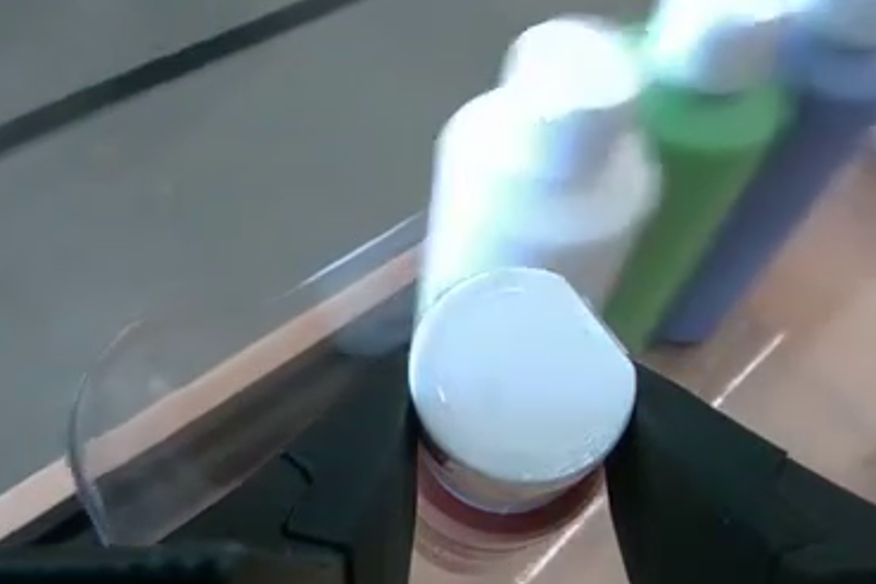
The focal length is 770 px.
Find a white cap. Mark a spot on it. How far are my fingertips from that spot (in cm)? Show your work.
Where the fingertips would meet: pixel (510, 390), depth ≈ 11.0 cm
White cap: pixel (720, 10), depth ≈ 17.1 cm
Ahead = object depth - fingertip depth = 17.1 - 11.0 = 6.1 cm
Right of the fingertips ≈ 5.3 cm
Down from the fingertips ≈ -7.4 cm
Total distance = √(ahead² + right² + down²) = √(6.1² + 5.3² + (-7.4)²) = 11.0 cm
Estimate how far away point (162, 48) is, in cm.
160.6
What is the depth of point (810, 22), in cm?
20.0
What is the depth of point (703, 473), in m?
0.07
